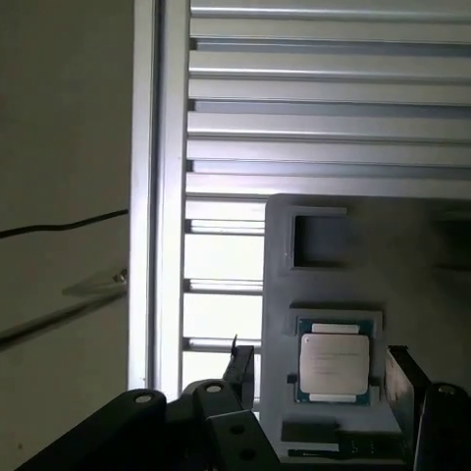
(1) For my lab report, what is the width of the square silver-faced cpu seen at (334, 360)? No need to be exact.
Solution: Maybe 4 centimeters.
